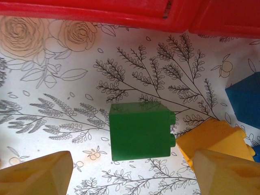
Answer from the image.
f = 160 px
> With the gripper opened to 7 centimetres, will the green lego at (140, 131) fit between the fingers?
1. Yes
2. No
1
